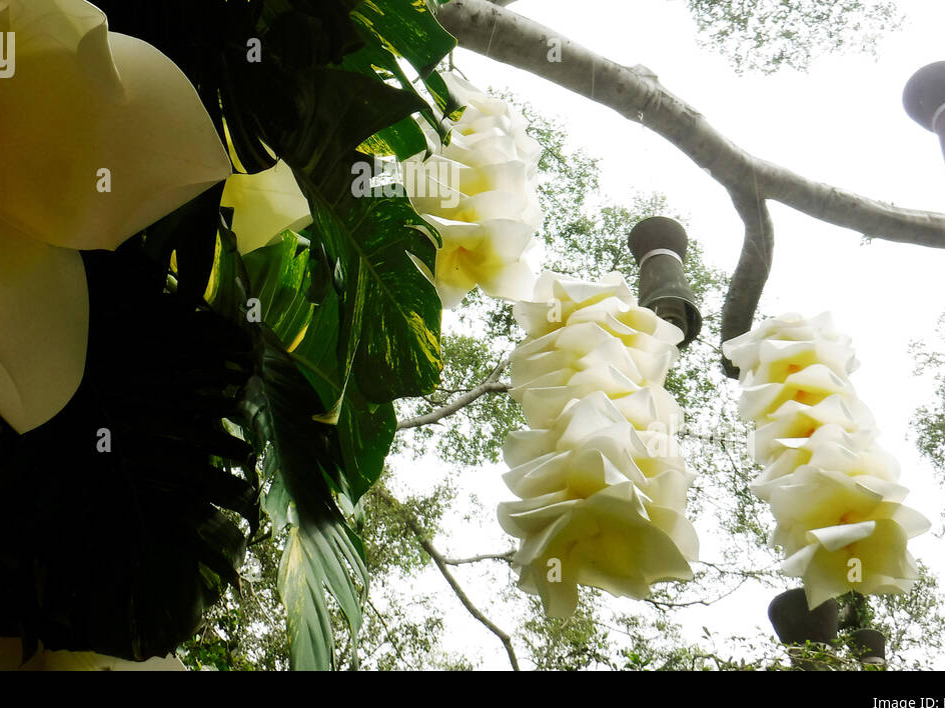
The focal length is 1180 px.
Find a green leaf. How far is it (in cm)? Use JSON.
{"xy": [304, 510], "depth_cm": 156.6}
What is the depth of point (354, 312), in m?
1.388
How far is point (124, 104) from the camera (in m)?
0.925
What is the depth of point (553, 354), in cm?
191.3
